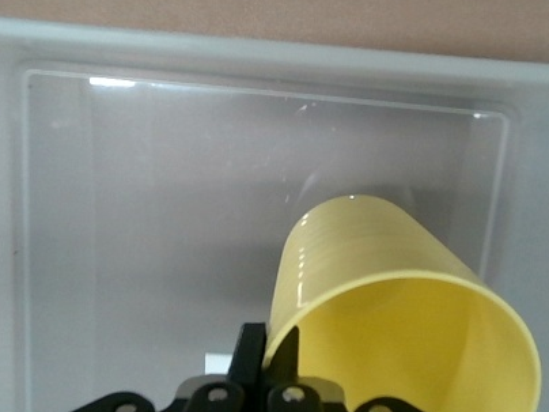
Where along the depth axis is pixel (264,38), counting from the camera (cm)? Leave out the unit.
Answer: 21.9
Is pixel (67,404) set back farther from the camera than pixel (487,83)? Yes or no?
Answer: yes
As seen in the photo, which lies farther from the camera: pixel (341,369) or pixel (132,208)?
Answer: pixel (132,208)
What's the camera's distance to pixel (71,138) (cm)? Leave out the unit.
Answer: 23.6
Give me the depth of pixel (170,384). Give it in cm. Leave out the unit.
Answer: 26.1
